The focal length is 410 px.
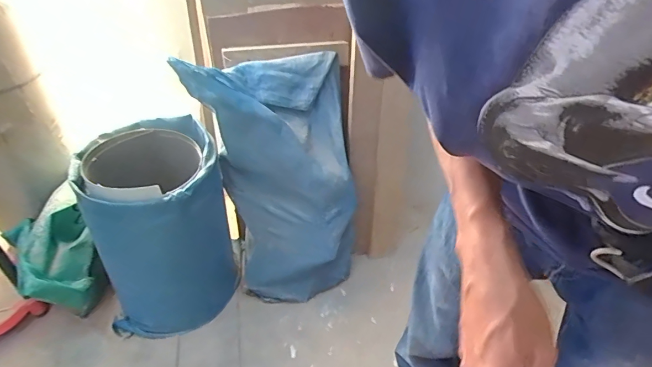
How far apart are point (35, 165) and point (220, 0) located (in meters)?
0.64

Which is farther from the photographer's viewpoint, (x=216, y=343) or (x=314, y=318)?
(x=314, y=318)

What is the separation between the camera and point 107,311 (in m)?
1.14

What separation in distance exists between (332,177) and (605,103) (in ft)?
3.22

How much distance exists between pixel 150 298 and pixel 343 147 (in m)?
0.68

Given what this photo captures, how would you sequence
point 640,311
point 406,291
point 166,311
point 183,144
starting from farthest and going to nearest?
point 406,291
point 166,311
point 183,144
point 640,311

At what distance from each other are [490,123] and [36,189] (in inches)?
48.15

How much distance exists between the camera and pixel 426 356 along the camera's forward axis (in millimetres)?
710

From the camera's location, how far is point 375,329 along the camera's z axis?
1250mm

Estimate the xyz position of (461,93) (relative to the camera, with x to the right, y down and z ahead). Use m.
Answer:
(0.077, -0.051, 0.233)

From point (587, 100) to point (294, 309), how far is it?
1.15 m

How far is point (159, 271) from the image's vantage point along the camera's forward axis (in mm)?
1107

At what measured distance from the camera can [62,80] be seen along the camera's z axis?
0.75 m

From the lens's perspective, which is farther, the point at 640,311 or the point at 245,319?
the point at 245,319

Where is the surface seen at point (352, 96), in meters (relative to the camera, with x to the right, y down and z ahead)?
(0.072, -0.240, 1.122)

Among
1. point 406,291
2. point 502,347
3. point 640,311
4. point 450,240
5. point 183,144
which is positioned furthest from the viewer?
point 406,291

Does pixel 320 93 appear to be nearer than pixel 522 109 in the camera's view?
No

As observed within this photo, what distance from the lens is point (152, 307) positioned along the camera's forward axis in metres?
1.12

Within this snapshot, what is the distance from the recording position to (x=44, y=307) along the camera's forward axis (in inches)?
42.37

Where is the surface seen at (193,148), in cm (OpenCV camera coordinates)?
(-34.7, -9.2, 106.8)

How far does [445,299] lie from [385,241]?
79.1 cm

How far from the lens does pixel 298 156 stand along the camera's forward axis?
110.2 centimetres

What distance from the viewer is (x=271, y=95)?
105.1cm
